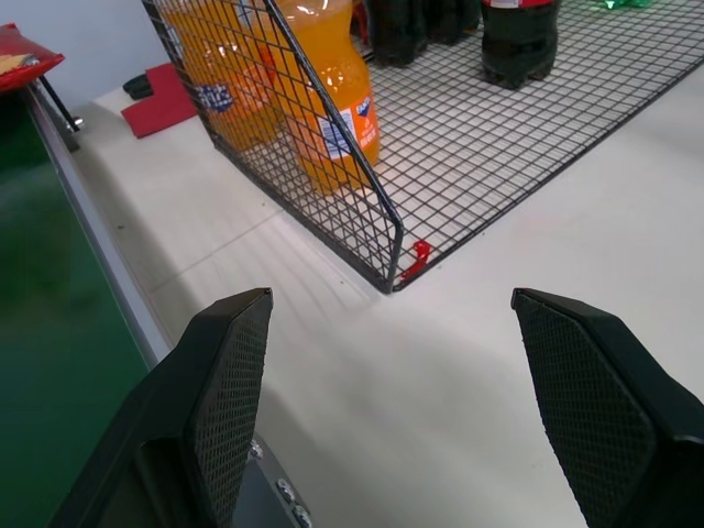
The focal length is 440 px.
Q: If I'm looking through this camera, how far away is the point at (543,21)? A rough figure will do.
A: 318 mm
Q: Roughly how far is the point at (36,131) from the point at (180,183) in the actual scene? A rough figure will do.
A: 103 mm
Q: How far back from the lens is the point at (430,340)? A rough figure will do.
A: 216 mm
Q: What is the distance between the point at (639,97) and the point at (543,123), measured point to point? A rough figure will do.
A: 73 mm
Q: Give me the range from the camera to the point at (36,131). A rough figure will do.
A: 307 mm
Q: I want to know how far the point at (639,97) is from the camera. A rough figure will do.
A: 316 mm
